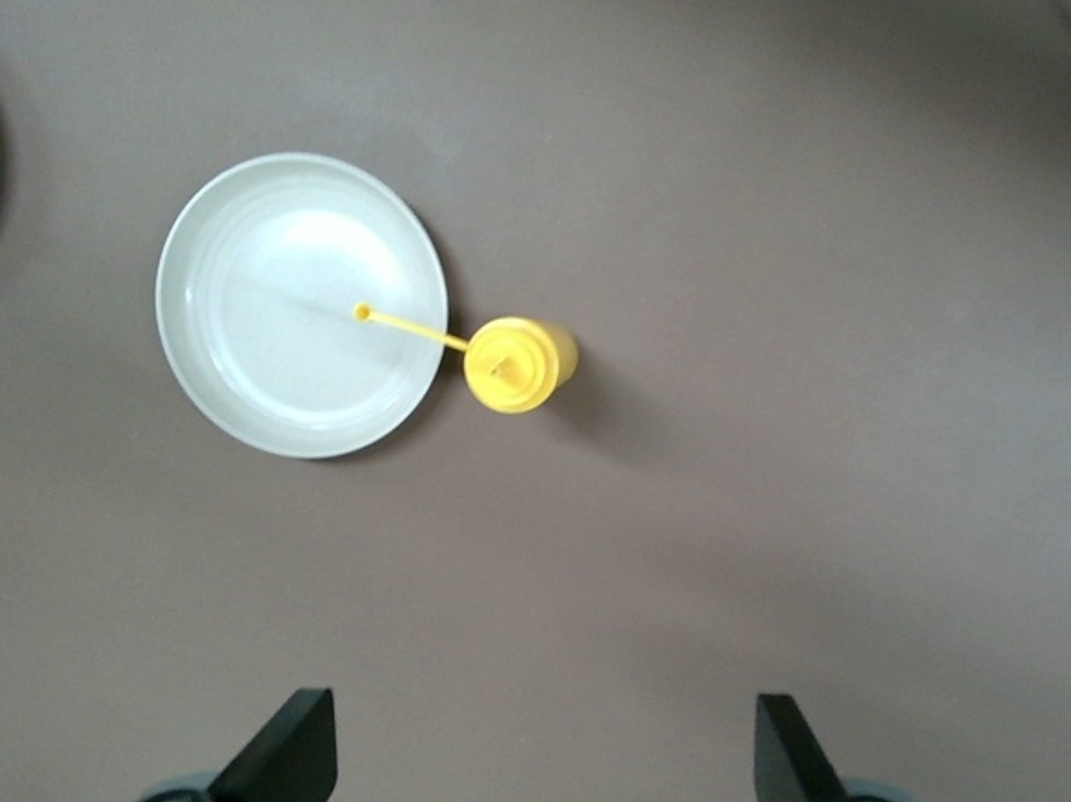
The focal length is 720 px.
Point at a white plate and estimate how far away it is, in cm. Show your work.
Pixel: (290, 240)
Edge pixels: (301, 155), (301, 455)
Size in the image = 455 - 155 = 300 px
True size ~ 19.8 cm
Depth = focal length * true size / size in the image = 720 * 19.8 / 300 = 47.5 cm
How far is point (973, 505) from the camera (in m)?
0.50
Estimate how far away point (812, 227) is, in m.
0.48
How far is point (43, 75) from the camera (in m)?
0.49
